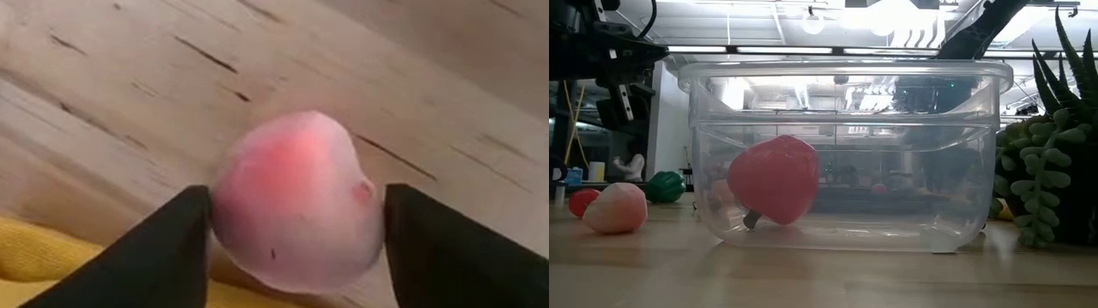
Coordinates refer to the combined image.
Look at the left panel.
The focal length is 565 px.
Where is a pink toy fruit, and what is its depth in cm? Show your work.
Location: (297, 206)
Opposite edges: (248, 131), (346, 285)
Apparent size = √((346 − 248)² + (285 − 131)²) = 183 px
Actual size ≈ 3.4 cm
Distance = focal length × actual size ÷ apparent size = 565 × 3.4 ÷ 183 = 10.5 cm
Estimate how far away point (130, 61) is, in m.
0.118
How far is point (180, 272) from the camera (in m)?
0.079
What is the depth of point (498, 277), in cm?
6.8
